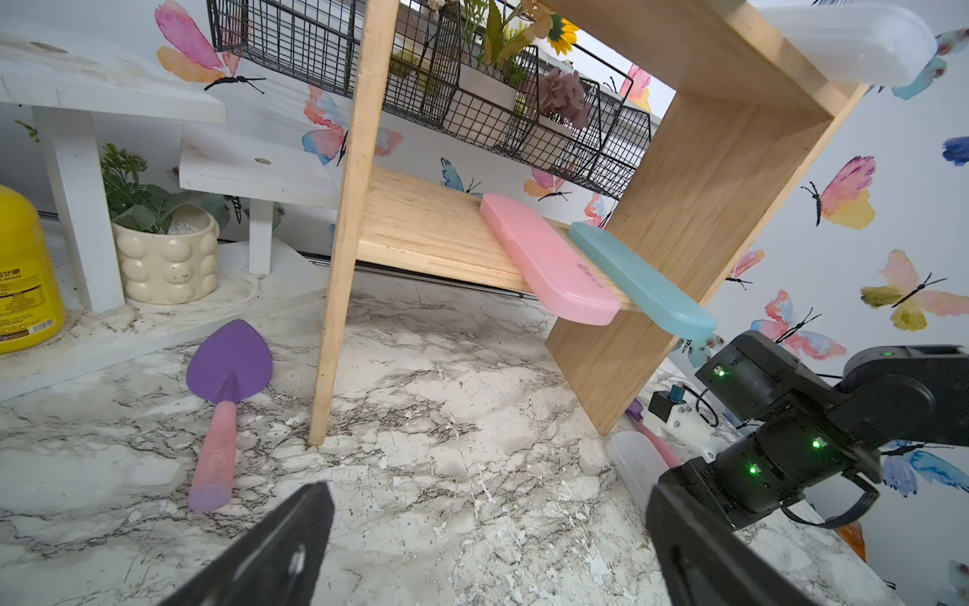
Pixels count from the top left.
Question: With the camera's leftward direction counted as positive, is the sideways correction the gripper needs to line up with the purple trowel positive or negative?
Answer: Positive

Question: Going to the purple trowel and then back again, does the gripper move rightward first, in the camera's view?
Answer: No

